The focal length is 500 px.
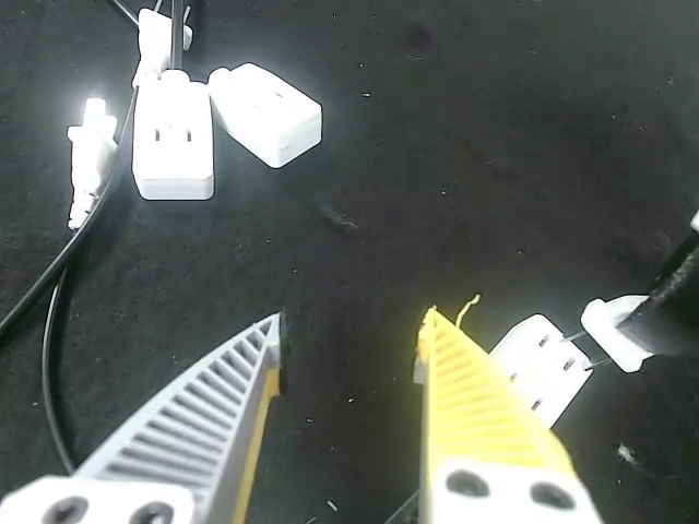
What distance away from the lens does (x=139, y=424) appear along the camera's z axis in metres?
0.094

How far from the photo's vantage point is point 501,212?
243 mm

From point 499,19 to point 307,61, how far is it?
138 millimetres

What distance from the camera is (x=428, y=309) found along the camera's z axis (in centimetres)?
21.1

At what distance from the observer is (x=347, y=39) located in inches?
11.37

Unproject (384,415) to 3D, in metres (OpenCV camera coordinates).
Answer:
(0.018, 0.060, 0.186)

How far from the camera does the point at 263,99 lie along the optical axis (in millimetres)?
221

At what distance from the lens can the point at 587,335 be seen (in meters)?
0.216

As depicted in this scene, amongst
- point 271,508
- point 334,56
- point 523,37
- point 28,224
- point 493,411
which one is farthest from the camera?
point 523,37

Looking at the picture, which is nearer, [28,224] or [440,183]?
[28,224]

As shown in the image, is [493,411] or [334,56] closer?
[493,411]

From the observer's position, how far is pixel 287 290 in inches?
8.05

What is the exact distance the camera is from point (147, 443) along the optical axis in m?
0.090

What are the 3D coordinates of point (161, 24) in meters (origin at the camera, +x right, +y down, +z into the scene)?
(-0.087, -0.115, 0.249)

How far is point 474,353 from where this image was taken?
11.3 centimetres

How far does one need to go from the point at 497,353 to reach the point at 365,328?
0.052m

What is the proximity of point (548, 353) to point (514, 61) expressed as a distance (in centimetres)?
19.5

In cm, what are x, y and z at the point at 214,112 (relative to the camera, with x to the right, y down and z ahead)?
(-5.5, -6.5, 22.7)

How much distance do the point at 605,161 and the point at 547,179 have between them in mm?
42

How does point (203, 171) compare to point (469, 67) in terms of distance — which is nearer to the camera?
point (203, 171)

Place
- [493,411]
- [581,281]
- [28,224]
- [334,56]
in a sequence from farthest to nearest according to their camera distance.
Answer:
[334,56]
[581,281]
[28,224]
[493,411]

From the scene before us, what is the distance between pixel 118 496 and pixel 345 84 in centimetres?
23.8

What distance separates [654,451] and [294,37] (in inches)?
10.42
